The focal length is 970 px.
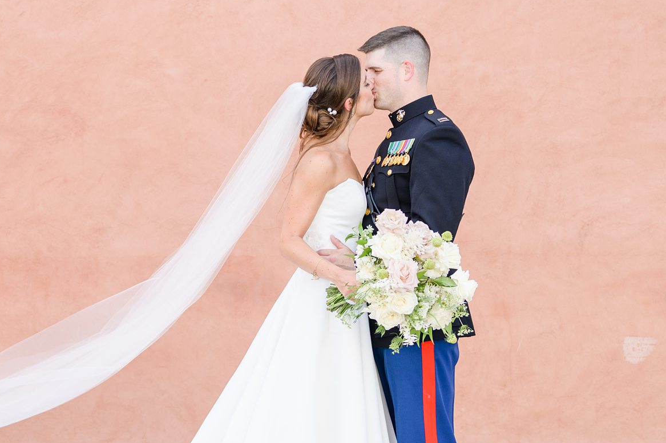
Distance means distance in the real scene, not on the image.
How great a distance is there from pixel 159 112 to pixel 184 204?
488 mm

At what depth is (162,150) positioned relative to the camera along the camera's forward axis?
4.92 metres

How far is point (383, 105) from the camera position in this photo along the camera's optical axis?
381 cm

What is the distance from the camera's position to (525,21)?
16.6ft

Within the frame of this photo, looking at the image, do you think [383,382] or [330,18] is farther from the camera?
[330,18]

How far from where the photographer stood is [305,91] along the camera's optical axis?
3791 millimetres

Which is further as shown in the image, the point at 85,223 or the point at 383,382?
the point at 85,223

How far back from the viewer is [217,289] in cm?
499

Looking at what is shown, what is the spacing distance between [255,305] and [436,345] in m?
1.58

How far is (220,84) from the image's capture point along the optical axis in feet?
16.2

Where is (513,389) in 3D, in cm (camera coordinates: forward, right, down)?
(511, 92, 87)

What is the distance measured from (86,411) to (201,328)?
75 centimetres

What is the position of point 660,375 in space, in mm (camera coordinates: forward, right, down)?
(5175, 1666, 795)

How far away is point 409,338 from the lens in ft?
11.0

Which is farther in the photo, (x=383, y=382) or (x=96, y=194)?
(x=96, y=194)

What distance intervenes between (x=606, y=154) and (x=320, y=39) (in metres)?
1.56

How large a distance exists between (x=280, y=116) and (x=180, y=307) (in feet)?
2.89

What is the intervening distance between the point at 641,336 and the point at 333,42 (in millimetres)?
2179

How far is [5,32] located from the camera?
15.9ft

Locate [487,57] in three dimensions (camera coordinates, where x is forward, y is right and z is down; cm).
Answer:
(505, 77, -82)

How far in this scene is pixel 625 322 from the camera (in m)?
5.15
